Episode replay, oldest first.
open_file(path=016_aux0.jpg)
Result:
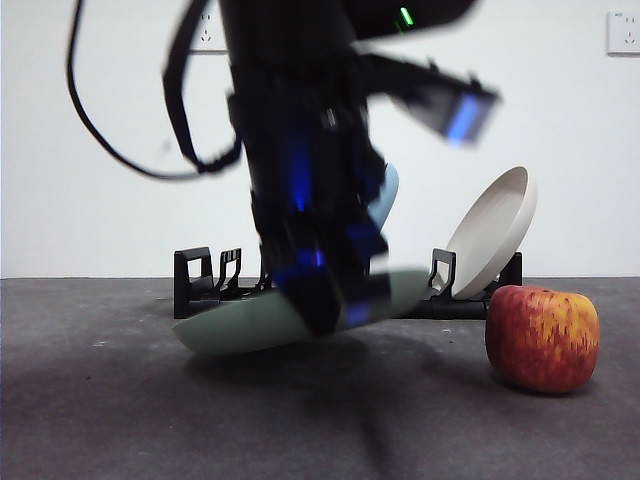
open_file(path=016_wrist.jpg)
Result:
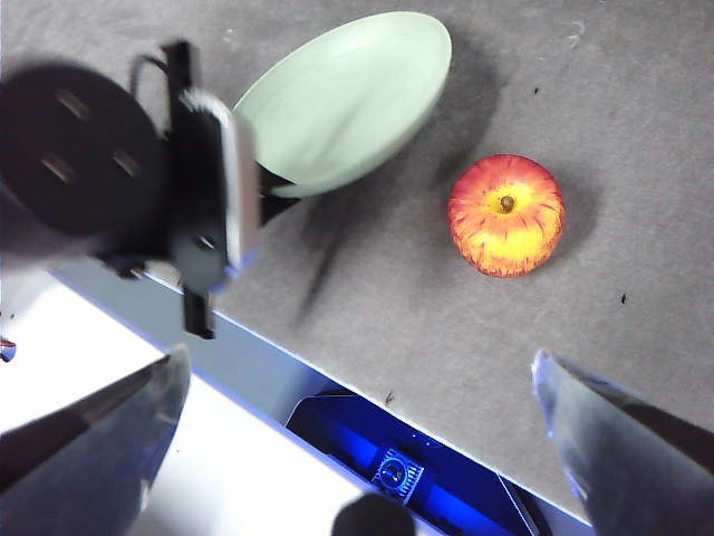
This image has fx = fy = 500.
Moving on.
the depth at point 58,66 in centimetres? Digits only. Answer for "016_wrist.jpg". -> 17.7
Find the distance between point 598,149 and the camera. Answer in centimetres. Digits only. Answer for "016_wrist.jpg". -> 34.4
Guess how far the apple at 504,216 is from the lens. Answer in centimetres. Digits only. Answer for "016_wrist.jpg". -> 28.9
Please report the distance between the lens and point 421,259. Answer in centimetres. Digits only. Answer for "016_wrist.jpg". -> 36.7
